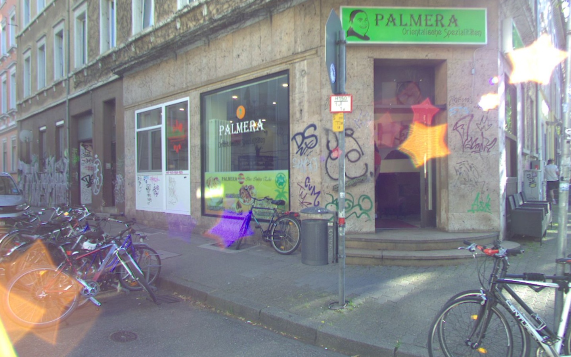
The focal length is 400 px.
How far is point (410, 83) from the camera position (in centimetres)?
799

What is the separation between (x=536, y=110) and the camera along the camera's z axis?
44.8 ft

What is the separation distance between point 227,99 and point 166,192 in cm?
289

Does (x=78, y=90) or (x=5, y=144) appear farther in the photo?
(x=5, y=144)

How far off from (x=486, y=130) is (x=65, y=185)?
1529 centimetres

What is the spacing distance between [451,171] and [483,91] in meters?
1.46

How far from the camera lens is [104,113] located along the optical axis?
13.3 metres

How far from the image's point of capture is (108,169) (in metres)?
13.4

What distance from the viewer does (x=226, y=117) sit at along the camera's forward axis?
957cm

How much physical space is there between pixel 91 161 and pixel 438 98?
13.8 metres

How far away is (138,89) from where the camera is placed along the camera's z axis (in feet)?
36.6

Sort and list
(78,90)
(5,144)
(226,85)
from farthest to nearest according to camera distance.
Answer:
(5,144)
(78,90)
(226,85)

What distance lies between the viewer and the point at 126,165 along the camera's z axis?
38.4ft

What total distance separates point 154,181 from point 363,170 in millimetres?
6210

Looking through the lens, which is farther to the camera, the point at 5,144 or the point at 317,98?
the point at 5,144

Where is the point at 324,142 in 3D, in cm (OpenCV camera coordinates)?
(64, -58, 661)

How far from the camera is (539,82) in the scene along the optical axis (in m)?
13.5

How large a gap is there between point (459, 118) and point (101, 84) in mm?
11210

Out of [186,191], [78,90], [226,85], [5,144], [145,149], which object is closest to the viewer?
[226,85]

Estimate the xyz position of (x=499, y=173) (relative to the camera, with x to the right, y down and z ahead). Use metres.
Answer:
(3.65, -0.09, 6.79)

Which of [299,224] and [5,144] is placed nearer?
[299,224]

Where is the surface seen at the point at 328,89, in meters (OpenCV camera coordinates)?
(0.71, -1.43, 6.57)

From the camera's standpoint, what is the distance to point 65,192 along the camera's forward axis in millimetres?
15814
